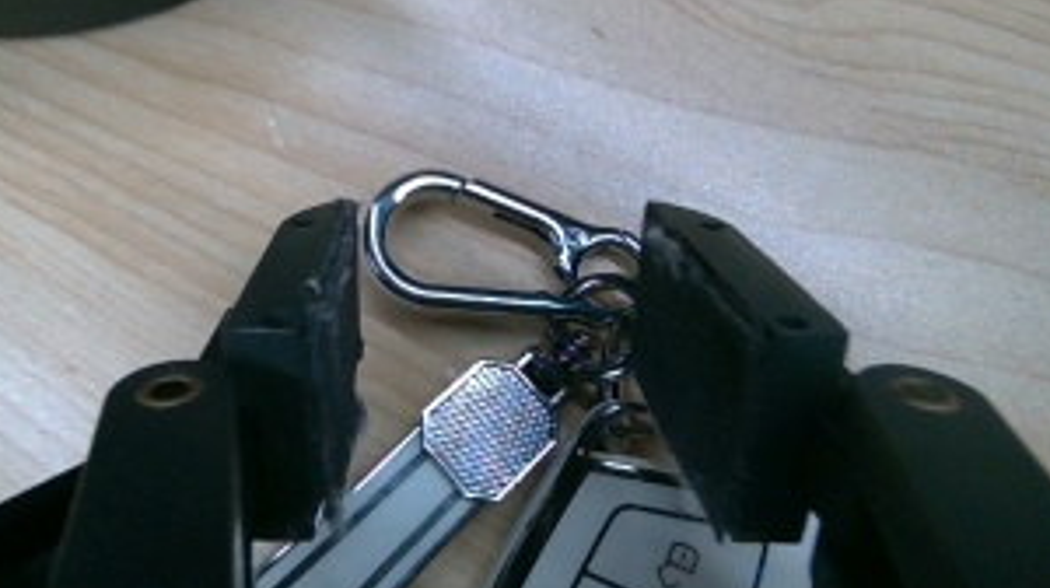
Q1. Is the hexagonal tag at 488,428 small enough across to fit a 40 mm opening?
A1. Yes.

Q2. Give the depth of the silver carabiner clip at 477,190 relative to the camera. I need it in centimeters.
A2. 12.3 cm.

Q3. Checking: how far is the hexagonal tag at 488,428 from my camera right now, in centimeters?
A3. 10.8 cm.

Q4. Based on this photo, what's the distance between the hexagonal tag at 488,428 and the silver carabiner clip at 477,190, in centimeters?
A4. 3.8 cm.

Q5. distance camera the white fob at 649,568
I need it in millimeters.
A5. 101 mm.

